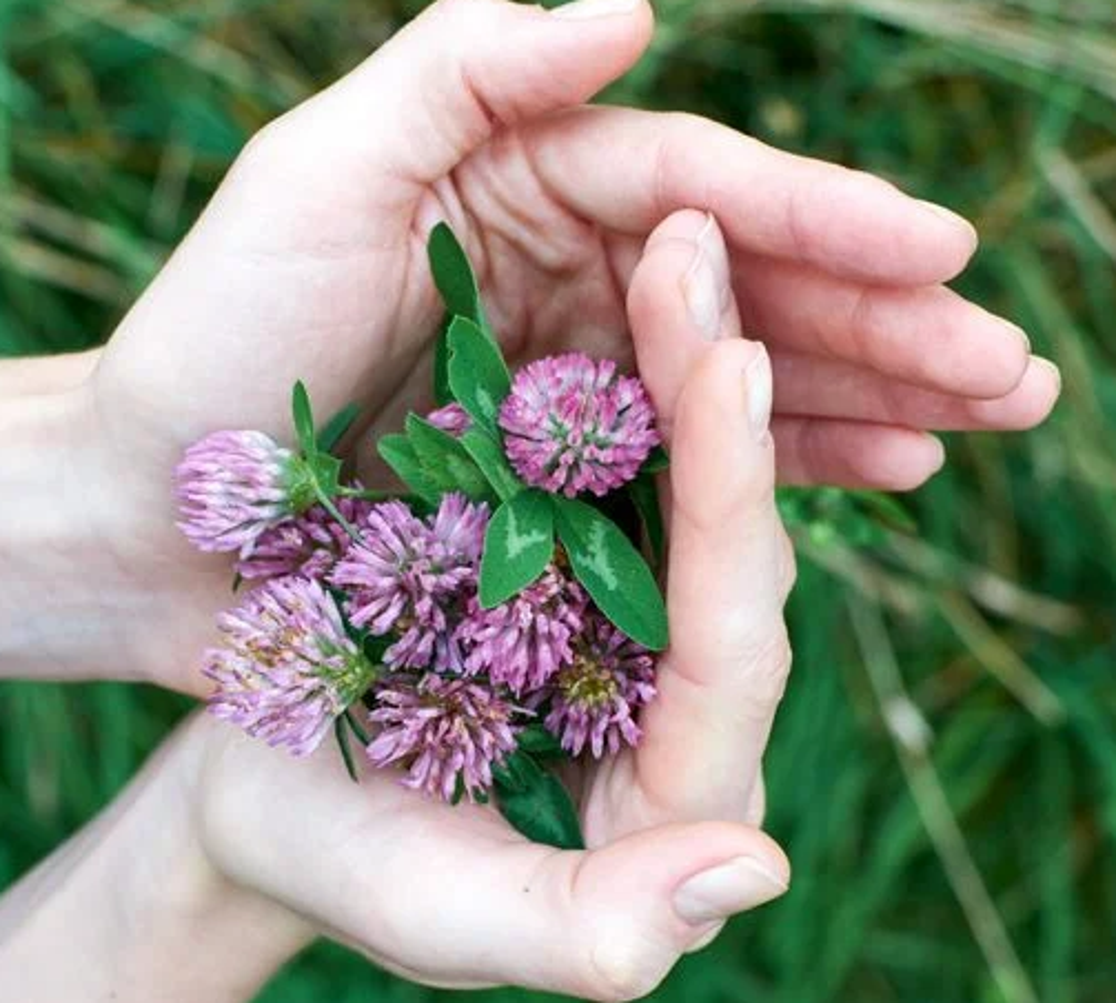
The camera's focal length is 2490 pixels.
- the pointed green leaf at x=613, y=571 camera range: 14 inches
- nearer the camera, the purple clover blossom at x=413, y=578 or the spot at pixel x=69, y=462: The purple clover blossom at x=413, y=578
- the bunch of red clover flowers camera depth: 15 inches
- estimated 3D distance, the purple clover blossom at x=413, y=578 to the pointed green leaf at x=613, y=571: 1 inch
